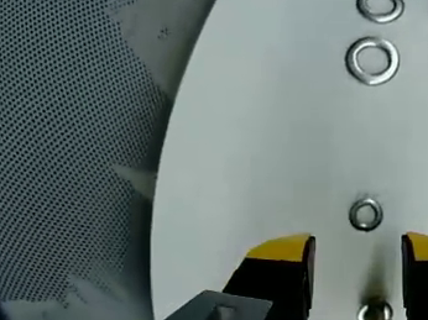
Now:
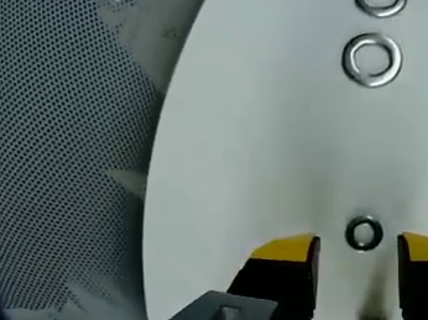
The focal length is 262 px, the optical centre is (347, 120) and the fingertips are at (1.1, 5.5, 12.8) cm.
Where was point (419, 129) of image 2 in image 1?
[415, 124]
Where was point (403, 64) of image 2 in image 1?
[400, 65]
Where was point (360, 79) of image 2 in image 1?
[362, 78]
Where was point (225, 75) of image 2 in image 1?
[235, 76]
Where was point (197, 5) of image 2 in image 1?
[206, 9]
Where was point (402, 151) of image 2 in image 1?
[399, 144]
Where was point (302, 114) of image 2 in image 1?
[308, 110]
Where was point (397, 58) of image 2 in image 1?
[395, 60]
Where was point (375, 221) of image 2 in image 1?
[376, 205]
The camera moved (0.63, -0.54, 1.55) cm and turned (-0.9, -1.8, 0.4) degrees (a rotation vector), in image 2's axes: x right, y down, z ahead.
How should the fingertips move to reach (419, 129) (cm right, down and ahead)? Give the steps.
In image 1: (415, 124)
Lens distortion: too large to triangulate
Estimated depth ≈ 14.0 cm
Right of the camera ≈ 4.0 cm
Down from the camera ≈ 0.5 cm
From the fingertips = (right, down, depth) − fingertips = (4.0, 0.5, 14.0) − (1.1, 5.5, 12.8) = (2.9, -5.0, 1.2) cm
Between the fingers? no
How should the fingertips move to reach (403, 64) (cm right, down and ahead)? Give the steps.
In image 1: (400, 65)
Lens distortion: small
With the camera's turn undone = (400, 65) rotated by (0.9, 1.8, -0.4) degrees = (408, 60)
Shift in x = 408 − 403 = 5 px, too small to triangulate
Estimated depth ≈ 15.1 cm
Right of the camera = (x − centre x) × depth ÷ focal length = (403 − 347) × 15.1 ÷ 262 = 3.2 cm
Down from the camera = (y − centre y) × depth ÷ focal length = (64 − 120) × 15.1 ÷ 262 = -3.2 cm
From the fingertips = (right, down, depth) − fingertips = (3.2, -3.2, 15.1) − (1.1, 5.5, 12.8) = (2.1, -8.7, 2.3) cm
Between the fingers? no
